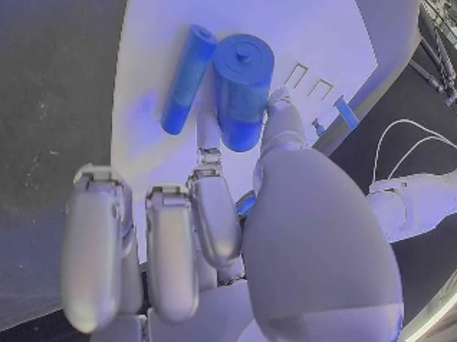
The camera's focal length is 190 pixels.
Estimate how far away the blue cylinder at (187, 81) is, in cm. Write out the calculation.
Actual size ≈ 5.0 cm
Opposite edges: (171, 132), (205, 29)
Size in the image = √((205 - 171)² + (132 - 29)²) = 108 px
Depth = focal length × actual size / size in the image = 190 × 5.0 / 108 = 8.8 cm
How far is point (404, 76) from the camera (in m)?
0.560
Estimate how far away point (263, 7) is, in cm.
9.6
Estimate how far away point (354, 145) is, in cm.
74.5
